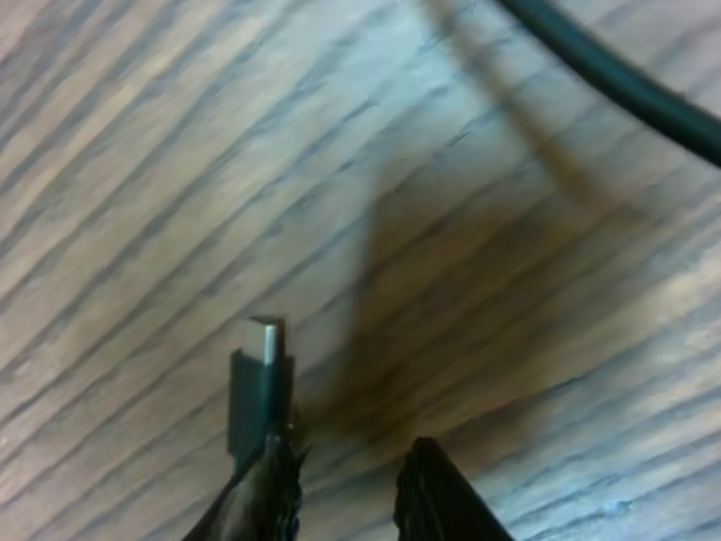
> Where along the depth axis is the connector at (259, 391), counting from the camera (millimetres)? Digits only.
103
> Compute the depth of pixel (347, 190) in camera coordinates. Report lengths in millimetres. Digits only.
98
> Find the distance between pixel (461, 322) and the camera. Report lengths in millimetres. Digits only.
99
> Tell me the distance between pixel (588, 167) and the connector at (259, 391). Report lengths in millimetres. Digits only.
73
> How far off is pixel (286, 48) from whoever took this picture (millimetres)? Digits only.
96
